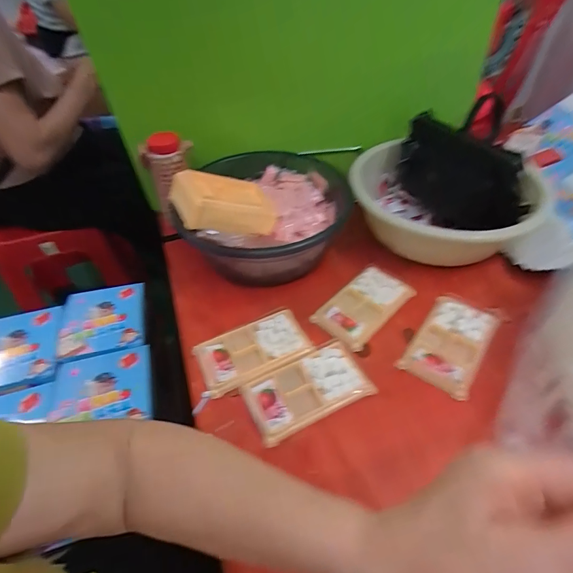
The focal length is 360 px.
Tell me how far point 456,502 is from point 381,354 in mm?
286

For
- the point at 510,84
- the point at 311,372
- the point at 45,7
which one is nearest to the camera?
the point at 311,372

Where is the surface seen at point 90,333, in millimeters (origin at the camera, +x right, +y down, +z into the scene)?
(-359, 87, 670)

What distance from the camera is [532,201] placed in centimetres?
47.5

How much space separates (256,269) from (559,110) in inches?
25.36

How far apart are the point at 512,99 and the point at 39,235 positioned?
1233 mm

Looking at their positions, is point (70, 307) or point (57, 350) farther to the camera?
point (70, 307)

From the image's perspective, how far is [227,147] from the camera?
2.170 feet

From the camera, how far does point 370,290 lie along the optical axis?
1.714 ft

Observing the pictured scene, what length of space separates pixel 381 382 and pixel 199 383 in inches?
8.49

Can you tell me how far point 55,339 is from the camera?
0.667 m

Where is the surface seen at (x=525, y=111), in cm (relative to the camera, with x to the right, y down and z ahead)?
(59.3, -43.4, 90.5)

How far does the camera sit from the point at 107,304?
71.8 cm

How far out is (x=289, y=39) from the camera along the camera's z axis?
394 mm

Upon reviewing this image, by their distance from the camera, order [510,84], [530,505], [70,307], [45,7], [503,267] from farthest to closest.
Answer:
[45,7]
[510,84]
[70,307]
[503,267]
[530,505]

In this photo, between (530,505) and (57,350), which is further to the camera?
(57,350)

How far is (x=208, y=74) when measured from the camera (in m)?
0.412

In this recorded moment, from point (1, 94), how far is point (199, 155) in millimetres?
474

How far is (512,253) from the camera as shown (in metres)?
0.530

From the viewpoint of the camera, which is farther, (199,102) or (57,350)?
(57,350)

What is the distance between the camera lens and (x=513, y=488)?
0.565 ft

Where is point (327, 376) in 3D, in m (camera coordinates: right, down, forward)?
(0.048, 0.106, 0.429)

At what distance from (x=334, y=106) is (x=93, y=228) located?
2.271 ft
